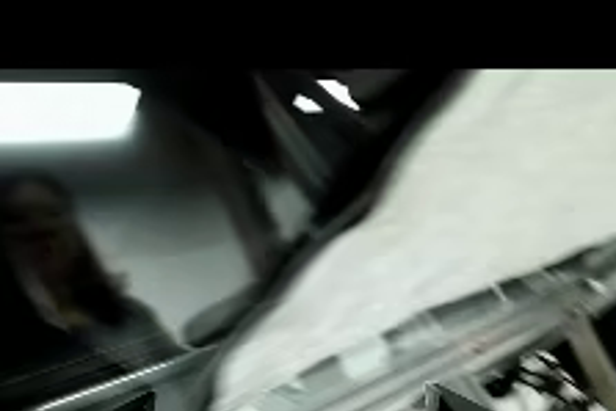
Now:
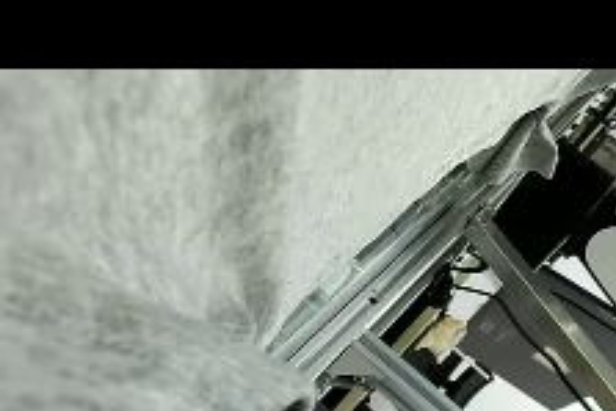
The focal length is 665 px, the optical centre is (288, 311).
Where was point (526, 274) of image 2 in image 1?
out of view
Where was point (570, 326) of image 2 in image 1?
out of view
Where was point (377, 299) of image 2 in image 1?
[485, 355]
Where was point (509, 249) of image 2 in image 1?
[605, 355]
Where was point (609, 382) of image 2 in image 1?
out of view
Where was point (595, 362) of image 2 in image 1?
out of view
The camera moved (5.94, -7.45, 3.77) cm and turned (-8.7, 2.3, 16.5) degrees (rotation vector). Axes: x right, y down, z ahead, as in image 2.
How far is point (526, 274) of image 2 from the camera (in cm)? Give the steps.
In image 1: out of view, so can't triangulate
Estimated depth ≈ 52.3 cm
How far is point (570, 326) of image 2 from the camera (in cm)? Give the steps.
In image 1: out of view, so can't triangulate
Estimated depth ≈ 50.3 cm
